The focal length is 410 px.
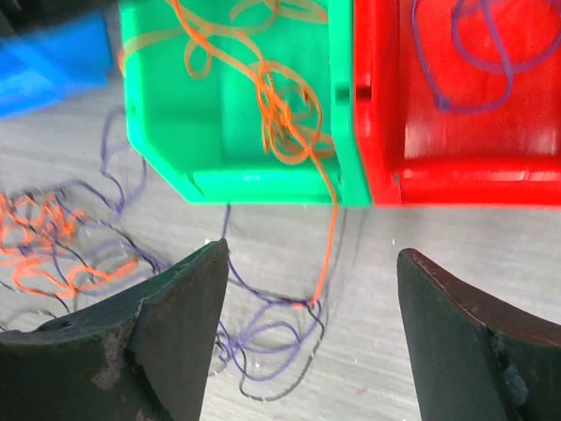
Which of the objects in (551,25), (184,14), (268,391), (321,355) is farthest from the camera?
(268,391)

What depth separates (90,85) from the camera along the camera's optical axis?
0.285m

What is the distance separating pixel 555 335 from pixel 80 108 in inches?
13.92

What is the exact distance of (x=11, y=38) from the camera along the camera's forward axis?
0.438 feet

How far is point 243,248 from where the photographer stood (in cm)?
29.7

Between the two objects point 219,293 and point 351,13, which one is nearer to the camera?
point 219,293

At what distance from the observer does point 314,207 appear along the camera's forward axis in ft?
0.889

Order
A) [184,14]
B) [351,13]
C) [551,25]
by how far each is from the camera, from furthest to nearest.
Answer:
[184,14] → [551,25] → [351,13]

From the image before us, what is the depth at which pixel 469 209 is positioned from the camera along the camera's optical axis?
0.765 feet

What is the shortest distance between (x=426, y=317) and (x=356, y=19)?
126 mm

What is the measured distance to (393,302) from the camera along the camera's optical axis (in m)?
0.259

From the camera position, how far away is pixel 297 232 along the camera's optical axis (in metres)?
0.278

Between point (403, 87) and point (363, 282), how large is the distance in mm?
125

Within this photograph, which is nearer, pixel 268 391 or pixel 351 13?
pixel 351 13

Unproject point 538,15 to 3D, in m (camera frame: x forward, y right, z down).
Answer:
(0.203, 0.138, -0.104)

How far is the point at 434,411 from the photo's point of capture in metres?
0.100

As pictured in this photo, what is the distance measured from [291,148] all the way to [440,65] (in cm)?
10.2

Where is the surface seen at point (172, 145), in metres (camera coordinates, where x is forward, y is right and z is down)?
(0.240, -0.061, -0.037)

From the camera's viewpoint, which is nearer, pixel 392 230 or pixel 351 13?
pixel 351 13

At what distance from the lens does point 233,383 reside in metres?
0.317

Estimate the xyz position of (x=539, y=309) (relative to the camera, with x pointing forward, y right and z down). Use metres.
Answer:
(0.225, 0.153, 0.058)

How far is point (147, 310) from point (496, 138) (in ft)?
0.686
